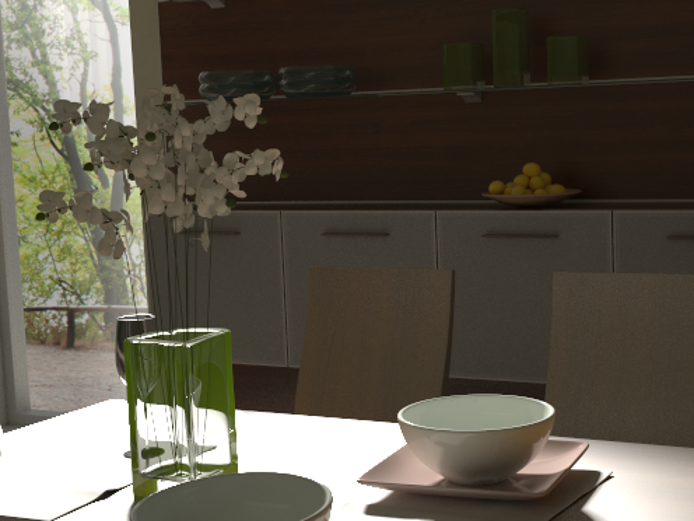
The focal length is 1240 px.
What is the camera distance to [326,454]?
6.75 ft

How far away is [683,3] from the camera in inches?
157

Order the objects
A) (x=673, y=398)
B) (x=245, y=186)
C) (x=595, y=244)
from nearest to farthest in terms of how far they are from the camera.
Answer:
(x=673, y=398), (x=595, y=244), (x=245, y=186)

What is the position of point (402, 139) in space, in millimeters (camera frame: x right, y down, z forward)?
(205, -445, 4568)

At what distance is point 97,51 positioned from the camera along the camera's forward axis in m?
5.43

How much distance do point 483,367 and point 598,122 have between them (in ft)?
3.02

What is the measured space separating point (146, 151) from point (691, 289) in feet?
3.89

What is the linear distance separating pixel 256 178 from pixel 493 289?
49.2 inches

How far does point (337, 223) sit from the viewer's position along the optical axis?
435cm

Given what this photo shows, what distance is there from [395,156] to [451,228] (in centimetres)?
56

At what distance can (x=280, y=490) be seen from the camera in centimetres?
154

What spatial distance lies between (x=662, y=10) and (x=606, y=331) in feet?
6.32

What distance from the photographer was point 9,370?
5.89m

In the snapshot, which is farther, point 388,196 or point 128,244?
point 128,244

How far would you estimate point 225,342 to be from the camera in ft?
5.91

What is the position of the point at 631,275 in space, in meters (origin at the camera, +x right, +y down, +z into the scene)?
(0.57, 0.03, 2.43)

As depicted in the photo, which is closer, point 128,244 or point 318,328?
point 318,328

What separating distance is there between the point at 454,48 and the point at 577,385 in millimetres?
1997

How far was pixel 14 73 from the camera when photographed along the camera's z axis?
5.68 metres

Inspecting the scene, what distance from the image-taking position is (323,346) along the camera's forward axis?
2.75m

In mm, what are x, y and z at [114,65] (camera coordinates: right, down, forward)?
(-992, -835, 5398)

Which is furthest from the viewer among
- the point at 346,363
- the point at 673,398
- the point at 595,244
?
the point at 595,244
